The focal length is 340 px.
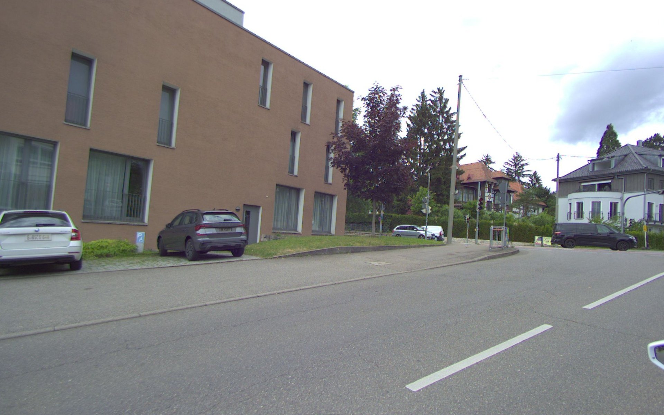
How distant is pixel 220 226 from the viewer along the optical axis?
34.0 ft

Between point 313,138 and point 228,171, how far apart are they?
6497 millimetres

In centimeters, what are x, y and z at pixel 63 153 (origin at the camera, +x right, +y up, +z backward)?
(-952, 191, -1197)

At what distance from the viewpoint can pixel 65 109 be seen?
12.3 metres

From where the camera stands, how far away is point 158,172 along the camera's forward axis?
14.4 meters

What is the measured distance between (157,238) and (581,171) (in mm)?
58403

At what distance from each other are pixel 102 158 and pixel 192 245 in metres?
6.68

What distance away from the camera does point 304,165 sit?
20.9 meters

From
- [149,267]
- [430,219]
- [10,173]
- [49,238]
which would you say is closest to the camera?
[49,238]

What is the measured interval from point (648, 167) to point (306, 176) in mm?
48026

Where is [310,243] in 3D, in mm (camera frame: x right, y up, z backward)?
(-883, -1188, -12342)

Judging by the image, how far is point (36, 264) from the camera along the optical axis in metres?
9.06

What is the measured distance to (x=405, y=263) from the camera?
34.5ft

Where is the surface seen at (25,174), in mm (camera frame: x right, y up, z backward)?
(-10592, 1159, -11686)

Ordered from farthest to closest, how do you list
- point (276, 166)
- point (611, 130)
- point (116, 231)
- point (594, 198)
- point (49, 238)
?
point (611, 130) > point (594, 198) > point (276, 166) > point (116, 231) > point (49, 238)

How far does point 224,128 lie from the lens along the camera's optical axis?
16.7 m

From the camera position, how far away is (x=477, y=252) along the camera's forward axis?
524 inches

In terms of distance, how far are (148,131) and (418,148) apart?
155 ft

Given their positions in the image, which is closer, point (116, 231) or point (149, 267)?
point (149, 267)

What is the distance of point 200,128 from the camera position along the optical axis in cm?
1580

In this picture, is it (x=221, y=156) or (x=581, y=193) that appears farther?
(x=581, y=193)

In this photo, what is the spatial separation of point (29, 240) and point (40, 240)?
184mm

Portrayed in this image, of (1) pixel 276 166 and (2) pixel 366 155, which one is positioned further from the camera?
(1) pixel 276 166
